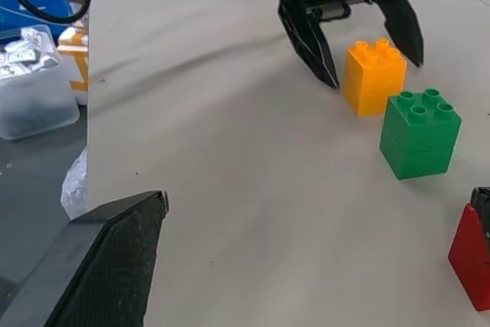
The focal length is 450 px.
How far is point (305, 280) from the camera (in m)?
0.204
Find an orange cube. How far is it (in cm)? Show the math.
Position in the image: (374, 66)
Opposite edges: (374, 45), (374, 114)
Apparent span = 114 - 45 = 69 px
True span ~ 4.5 cm
Distance = focal length * true span / apparent span = 450 * 4.5 / 69 = 29.3 cm
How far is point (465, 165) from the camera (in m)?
0.265
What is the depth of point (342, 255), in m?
0.215
